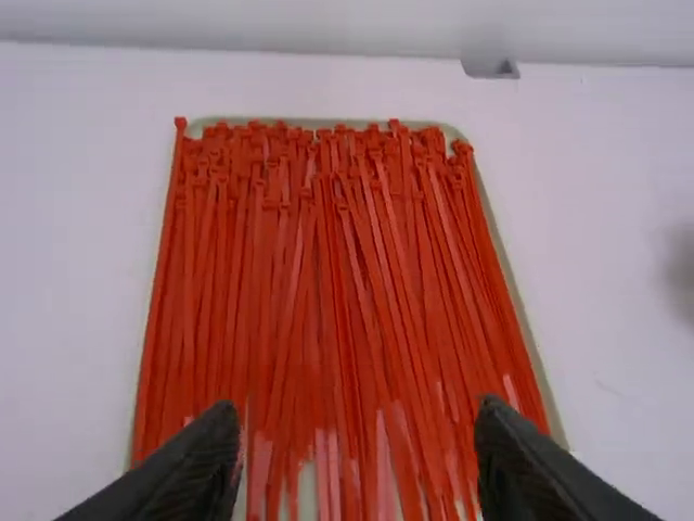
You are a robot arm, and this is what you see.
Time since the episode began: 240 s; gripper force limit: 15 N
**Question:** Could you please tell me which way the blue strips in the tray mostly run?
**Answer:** The strips are actually red, and they mostly run lengthwise from the top of the photo towards the bottom.

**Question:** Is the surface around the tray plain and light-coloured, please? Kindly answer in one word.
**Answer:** Yes

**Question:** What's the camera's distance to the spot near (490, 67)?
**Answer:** The photo places the spot near (490, 67) at a depth of 19.8 inches.

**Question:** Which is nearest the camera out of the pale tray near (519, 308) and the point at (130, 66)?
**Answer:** Comparing how far the pale tray near (519, 308) and the point at (130, 66) are from the camera, the nearer is the pale tray near (519, 308).

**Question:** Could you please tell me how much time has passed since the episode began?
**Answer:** 240 seconds

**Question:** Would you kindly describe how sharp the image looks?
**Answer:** The image looks somewhat soft and slightly blurry.

